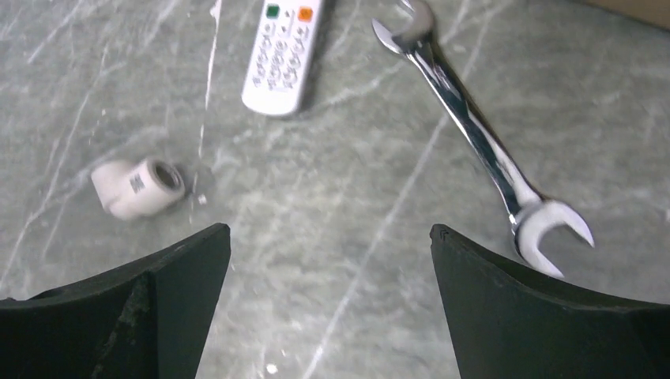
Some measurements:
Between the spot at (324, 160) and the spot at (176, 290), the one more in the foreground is the spot at (176, 290).
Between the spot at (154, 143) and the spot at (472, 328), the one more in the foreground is the spot at (472, 328).
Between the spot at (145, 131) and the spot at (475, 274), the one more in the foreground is the spot at (475, 274).
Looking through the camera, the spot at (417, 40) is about 251 mm away.
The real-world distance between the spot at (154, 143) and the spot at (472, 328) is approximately 286 mm.
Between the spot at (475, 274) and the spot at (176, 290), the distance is 88 mm.
